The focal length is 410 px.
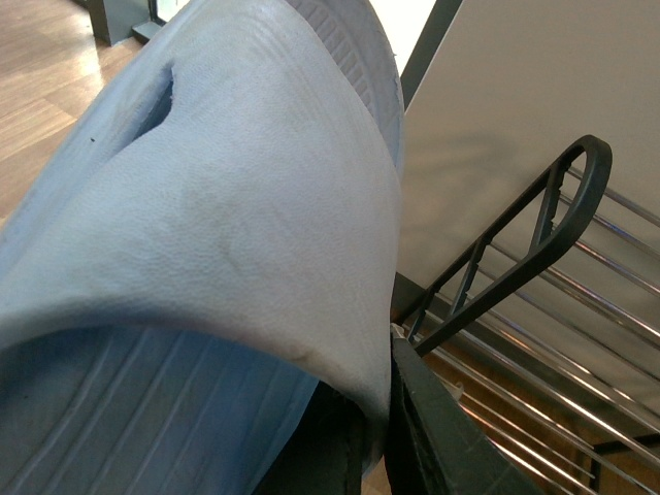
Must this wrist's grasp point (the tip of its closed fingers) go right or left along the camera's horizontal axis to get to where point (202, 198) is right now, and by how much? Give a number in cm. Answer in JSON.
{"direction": "left", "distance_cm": 2.7}

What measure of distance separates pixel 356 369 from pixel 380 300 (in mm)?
16

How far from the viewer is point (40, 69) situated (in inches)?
39.28

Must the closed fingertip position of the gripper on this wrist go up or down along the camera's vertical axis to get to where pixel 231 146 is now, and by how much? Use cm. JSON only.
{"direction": "up", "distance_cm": 3.8}

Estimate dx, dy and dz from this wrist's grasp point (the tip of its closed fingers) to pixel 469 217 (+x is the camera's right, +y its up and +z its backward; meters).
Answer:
(0.193, 0.073, -0.488)

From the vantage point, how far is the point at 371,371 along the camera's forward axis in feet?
0.239

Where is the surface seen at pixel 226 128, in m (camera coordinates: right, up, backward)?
(-0.017, 0.021, -0.067)

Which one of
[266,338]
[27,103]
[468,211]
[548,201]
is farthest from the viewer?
[27,103]

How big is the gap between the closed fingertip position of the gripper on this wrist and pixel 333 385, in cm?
3.4

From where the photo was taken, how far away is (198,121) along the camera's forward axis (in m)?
0.068

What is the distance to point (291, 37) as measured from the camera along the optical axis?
3.37 inches

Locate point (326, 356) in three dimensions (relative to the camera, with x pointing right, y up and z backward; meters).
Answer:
(0.000, -0.016, -0.064)

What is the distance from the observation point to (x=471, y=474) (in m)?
0.058

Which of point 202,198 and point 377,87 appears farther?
point 377,87

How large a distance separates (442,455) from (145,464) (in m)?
0.058

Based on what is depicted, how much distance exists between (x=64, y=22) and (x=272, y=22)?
136.1 cm

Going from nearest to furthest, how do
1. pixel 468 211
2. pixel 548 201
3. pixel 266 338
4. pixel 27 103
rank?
pixel 266 338 < pixel 548 201 < pixel 468 211 < pixel 27 103

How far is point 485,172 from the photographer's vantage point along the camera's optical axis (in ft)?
1.741

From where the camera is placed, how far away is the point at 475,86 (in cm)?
47.1

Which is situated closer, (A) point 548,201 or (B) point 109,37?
(A) point 548,201

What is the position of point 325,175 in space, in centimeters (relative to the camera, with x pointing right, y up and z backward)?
(-0.1, 1.4, -7.3)

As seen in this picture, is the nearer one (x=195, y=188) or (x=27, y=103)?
(x=195, y=188)

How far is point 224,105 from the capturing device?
0.231ft

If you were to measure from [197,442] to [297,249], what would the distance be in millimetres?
52

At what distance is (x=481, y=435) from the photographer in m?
0.065

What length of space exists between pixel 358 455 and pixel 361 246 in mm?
35

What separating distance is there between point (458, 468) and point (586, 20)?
468 millimetres
